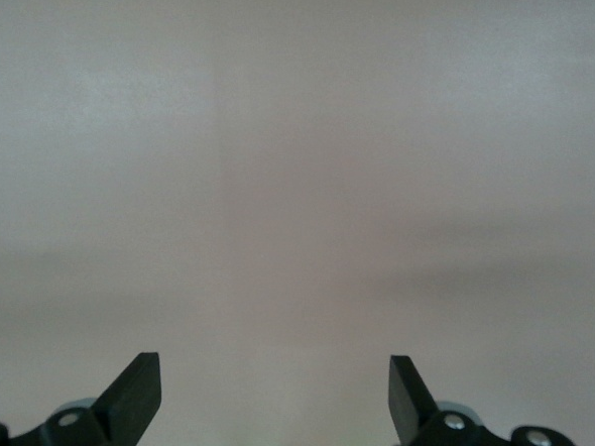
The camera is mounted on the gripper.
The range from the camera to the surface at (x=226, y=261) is 580 mm.
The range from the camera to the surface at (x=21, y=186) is 556 mm.
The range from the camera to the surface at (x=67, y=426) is 103 mm.
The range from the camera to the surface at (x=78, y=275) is 583 mm.
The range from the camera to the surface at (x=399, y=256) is 578 mm.
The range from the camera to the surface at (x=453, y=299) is 592 mm.
